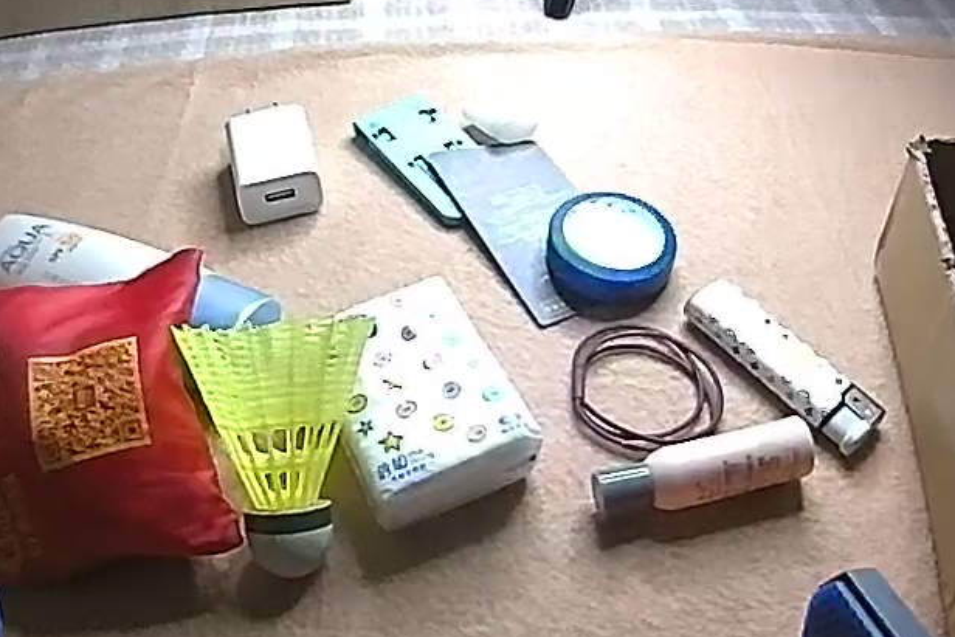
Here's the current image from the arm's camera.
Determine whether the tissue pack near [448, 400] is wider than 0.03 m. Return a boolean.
true
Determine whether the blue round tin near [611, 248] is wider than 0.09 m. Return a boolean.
false
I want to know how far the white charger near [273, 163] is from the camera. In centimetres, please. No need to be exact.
41 cm
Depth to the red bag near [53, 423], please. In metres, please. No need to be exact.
0.28 m
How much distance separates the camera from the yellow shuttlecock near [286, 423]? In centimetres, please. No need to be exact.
28 cm
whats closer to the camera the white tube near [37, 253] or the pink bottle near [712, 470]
the pink bottle
